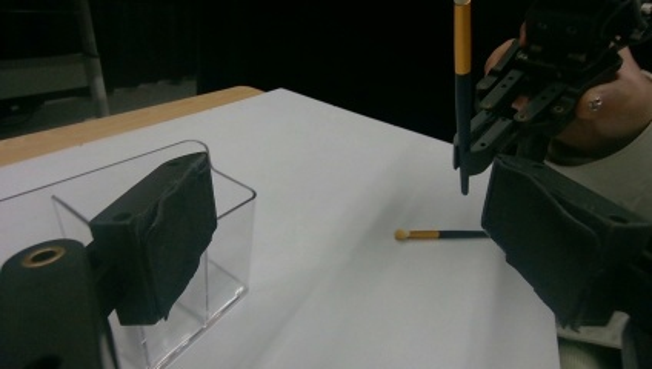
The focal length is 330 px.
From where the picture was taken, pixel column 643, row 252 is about 6.3 cm away.
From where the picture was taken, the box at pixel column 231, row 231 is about 19.6 cm away.
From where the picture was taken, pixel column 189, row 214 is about 8.4 cm away.
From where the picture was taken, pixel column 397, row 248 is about 32.1 cm away.
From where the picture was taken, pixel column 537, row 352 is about 24.5 cm away.
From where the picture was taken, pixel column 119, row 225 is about 6.2 cm away.
